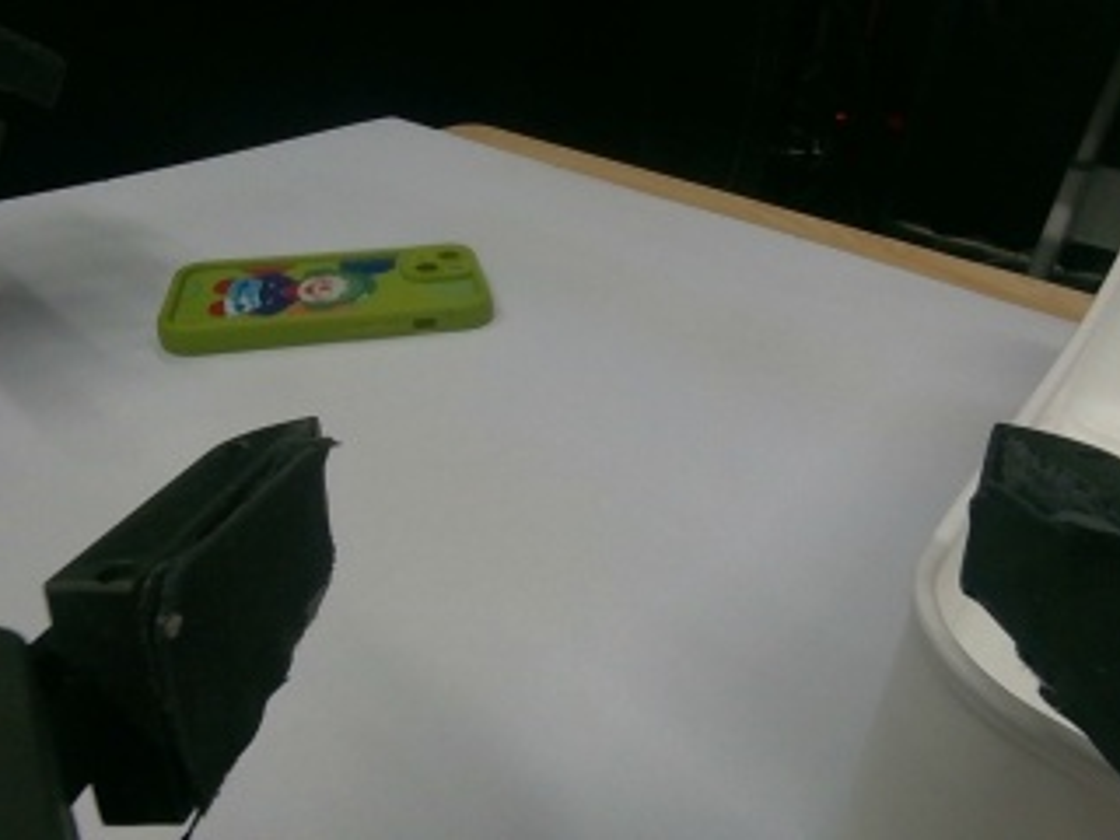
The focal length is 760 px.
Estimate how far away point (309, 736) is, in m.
0.190
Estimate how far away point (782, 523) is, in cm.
25.9
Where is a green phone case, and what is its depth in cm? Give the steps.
Position in the image: (299, 299)
Edges: (164, 311), (484, 281)
Size in the image = sqrt((484 - 164)**2 + (311 - 281)**2) = 321 px
Real size ~ 14.8 cm
Distance = focal length * real size / size in the image = 760 * 14.8 / 321 = 35.0 cm
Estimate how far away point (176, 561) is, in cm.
6.3
